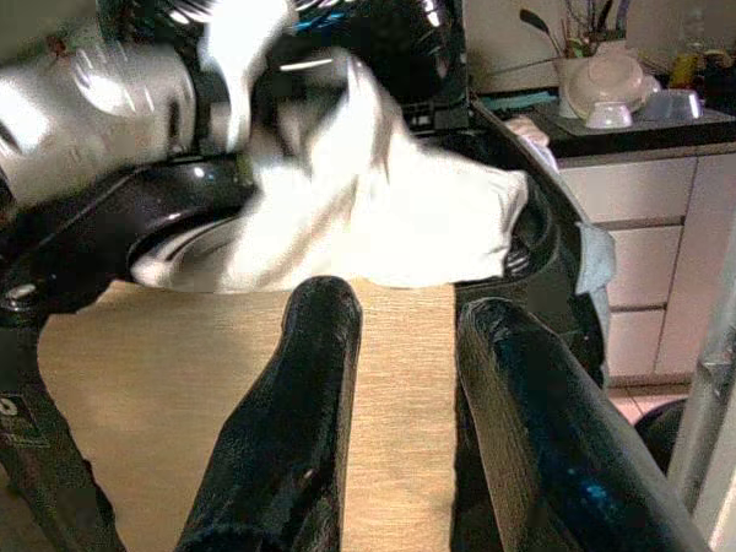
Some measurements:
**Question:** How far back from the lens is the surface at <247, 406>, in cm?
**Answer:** About 6.6 cm.

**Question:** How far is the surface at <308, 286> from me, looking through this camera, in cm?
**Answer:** About 10.1 cm.

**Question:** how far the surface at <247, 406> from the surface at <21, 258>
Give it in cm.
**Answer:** About 51.9 cm.

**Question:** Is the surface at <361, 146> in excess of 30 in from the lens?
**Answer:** No.

